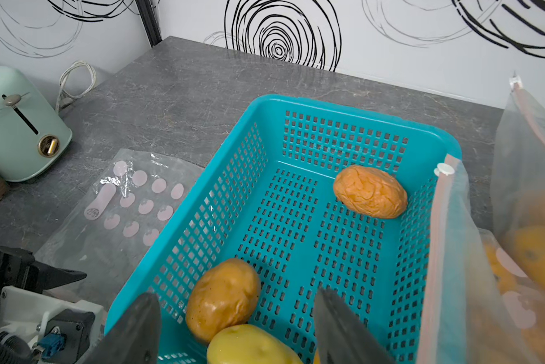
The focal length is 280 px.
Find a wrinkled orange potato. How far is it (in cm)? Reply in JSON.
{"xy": [370, 192], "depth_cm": 35.3}
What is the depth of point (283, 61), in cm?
68.5
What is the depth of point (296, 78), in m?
0.628
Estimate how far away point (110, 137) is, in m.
0.573
